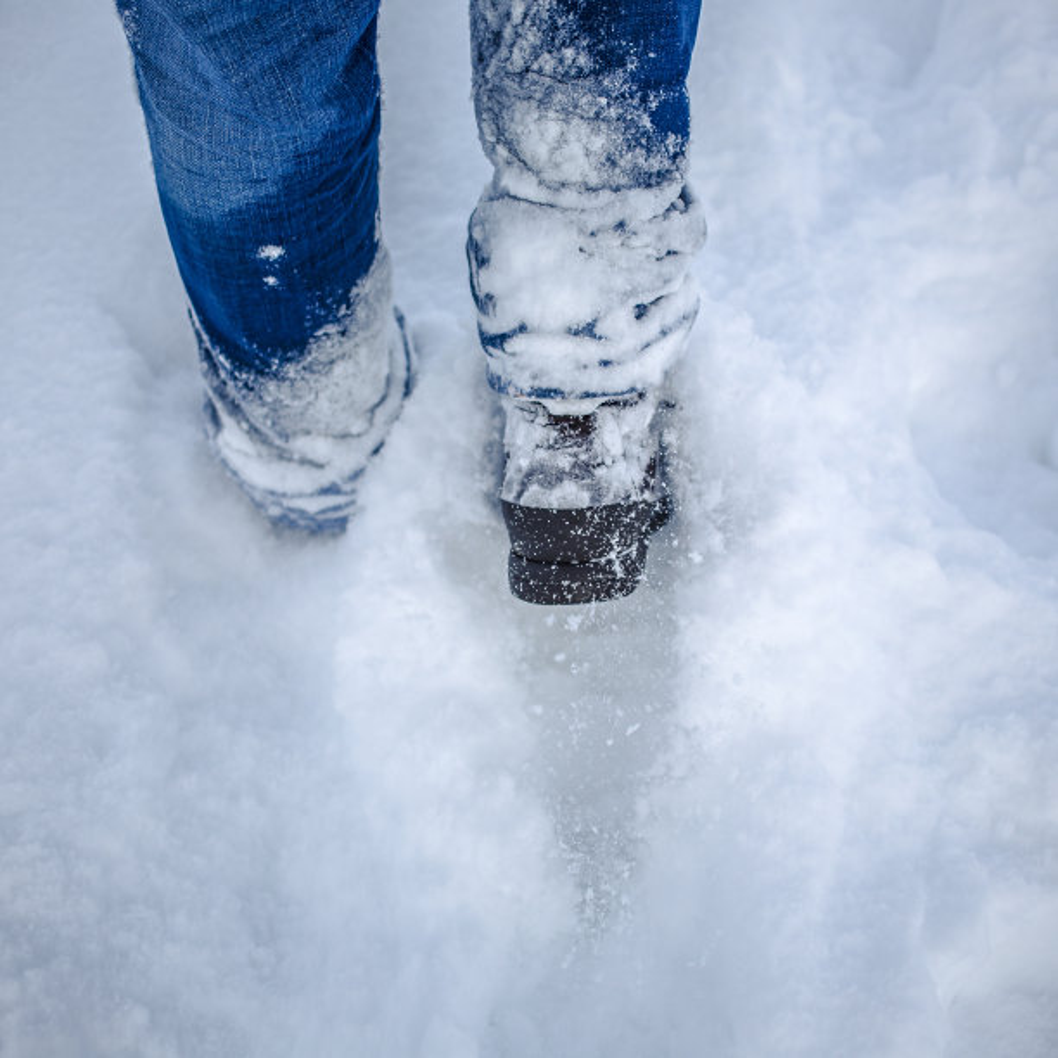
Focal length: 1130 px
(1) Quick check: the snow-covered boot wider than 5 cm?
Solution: Yes
